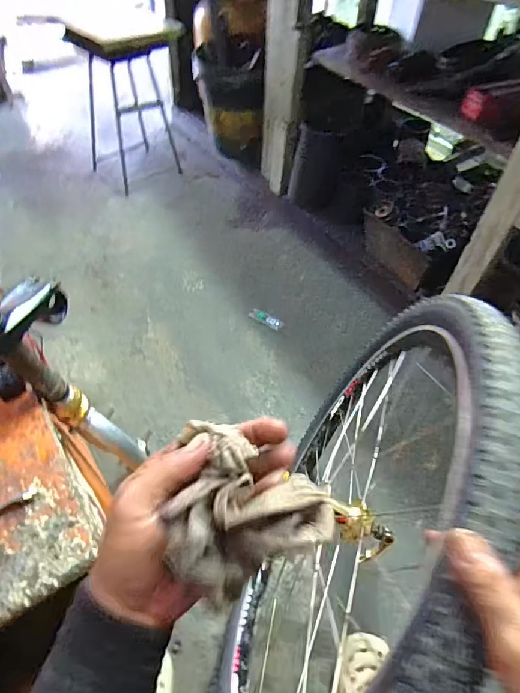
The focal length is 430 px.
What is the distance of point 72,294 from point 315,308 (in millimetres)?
725

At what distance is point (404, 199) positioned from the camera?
1.23 meters

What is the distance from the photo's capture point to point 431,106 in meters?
1.22

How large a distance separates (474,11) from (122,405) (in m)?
1.40

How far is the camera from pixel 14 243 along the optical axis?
4.620 feet

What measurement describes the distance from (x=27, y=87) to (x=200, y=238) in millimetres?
1501

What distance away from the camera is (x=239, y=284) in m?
1.36

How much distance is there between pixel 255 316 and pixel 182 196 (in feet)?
2.29

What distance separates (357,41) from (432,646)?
4.933 ft

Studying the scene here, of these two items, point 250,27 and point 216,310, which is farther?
point 250,27

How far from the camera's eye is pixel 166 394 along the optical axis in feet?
3.49

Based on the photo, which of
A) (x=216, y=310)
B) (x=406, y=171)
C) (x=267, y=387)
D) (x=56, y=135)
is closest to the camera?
(x=267, y=387)

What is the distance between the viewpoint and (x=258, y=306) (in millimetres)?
1309

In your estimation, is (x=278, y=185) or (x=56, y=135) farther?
(x=56, y=135)

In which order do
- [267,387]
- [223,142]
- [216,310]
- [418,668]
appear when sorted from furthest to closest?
1. [223,142]
2. [216,310]
3. [267,387]
4. [418,668]

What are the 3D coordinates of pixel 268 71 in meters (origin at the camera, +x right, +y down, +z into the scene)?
(0.025, -0.840, 1.309)

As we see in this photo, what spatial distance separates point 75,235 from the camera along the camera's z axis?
1454 millimetres

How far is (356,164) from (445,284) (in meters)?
0.58

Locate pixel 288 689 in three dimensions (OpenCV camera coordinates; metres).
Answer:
(0.050, 0.596, 0.745)

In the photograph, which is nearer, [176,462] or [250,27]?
[176,462]

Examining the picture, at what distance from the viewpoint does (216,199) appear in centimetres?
162.8

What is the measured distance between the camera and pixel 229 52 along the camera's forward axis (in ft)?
4.87

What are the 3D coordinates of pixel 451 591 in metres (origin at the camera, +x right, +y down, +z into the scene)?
(0.126, 0.161, 0.281)
